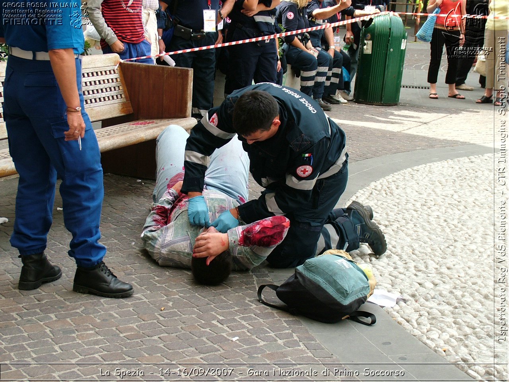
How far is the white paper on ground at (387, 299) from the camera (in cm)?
320.7
